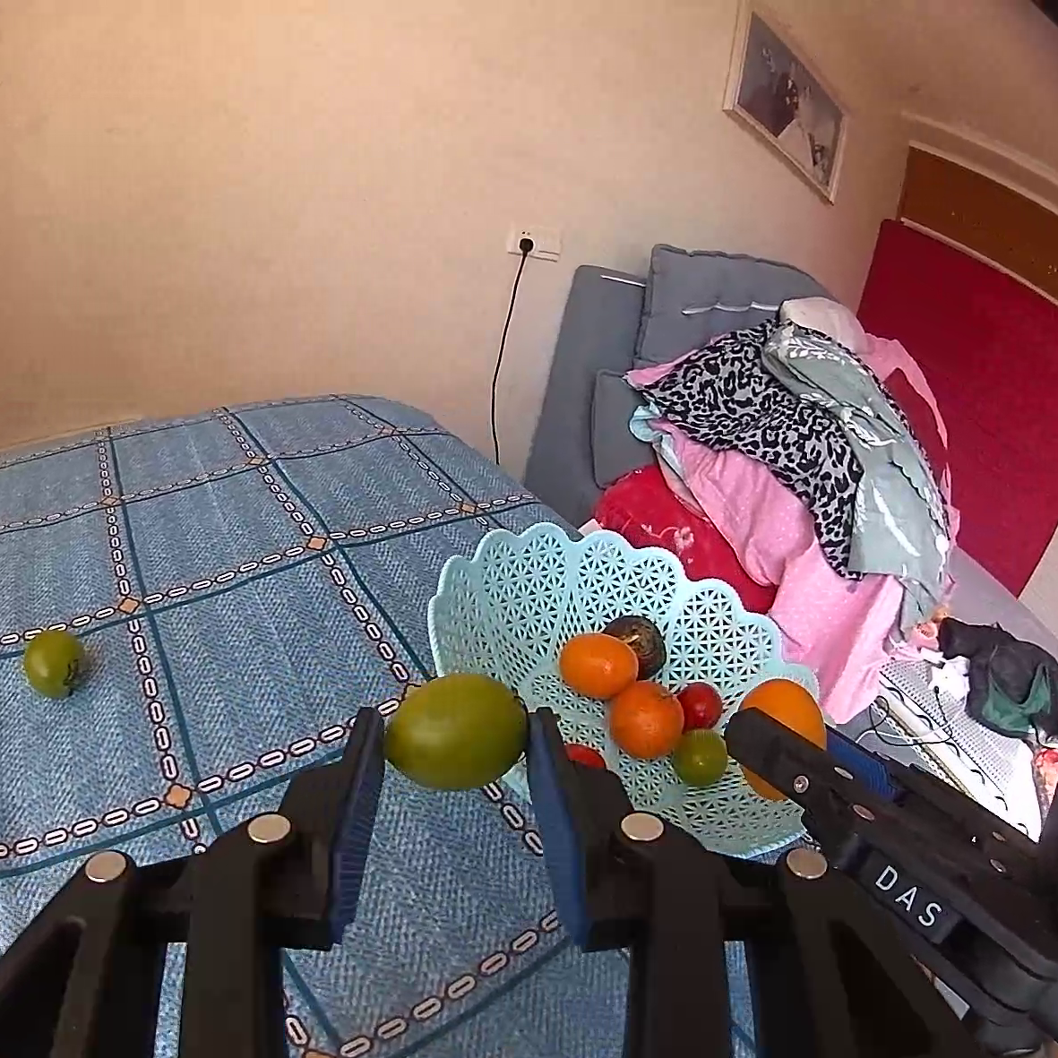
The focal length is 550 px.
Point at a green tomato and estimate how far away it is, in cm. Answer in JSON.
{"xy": [51, 663], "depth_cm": 22.0}
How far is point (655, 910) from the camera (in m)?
0.061
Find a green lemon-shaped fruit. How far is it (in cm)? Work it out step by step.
Location: (454, 744)
Edges: (385, 731), (527, 731)
Size in the image = 527 - 385 = 142 px
True size ≈ 3.1 cm
Depth = focal length · true size / size in the image = 550 · 3.1 / 142 = 12.0 cm
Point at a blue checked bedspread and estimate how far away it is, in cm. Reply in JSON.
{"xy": [116, 537], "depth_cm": 33.1}
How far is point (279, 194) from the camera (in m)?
0.880
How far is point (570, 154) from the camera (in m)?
1.116
